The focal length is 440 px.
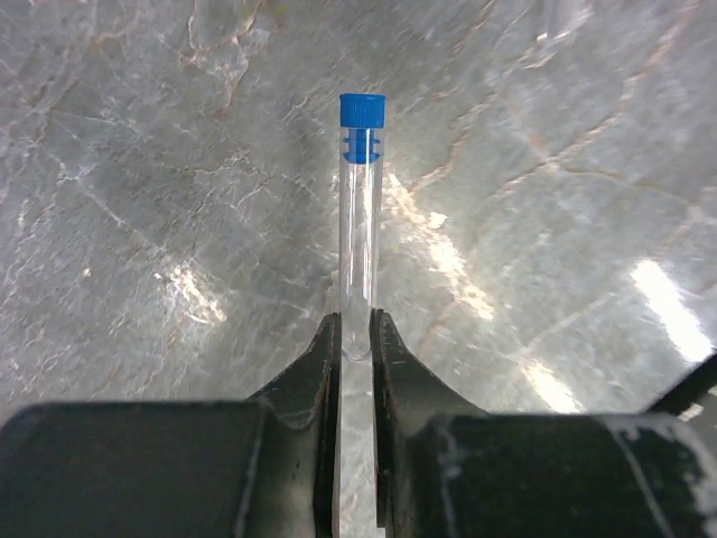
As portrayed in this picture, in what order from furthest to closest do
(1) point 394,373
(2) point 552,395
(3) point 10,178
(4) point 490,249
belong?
(2) point 552,395 > (4) point 490,249 > (3) point 10,178 > (1) point 394,373

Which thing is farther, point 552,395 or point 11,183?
point 552,395

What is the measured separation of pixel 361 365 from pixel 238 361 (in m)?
0.051

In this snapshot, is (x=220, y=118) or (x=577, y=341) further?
(x=577, y=341)

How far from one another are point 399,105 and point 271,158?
2.11 inches

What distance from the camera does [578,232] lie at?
19.7 cm

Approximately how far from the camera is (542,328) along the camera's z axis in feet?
0.668

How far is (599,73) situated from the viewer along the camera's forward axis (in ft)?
0.605

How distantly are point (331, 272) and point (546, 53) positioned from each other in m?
0.126

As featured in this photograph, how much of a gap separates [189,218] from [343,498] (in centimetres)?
14.1

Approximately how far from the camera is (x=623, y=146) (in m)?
0.193

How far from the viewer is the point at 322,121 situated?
0.547 feet

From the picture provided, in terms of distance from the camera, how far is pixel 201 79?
15.6 cm

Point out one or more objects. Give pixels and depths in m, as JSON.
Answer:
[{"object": "blue-capped vial", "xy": [361, 213], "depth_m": 0.139}]

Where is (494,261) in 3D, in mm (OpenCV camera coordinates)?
(57, -4, 192)

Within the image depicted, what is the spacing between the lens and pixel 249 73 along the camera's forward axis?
0.159 meters

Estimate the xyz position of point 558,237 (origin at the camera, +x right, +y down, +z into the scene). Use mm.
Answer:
(86, -15, 196)

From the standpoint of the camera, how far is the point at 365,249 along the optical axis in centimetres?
14.5
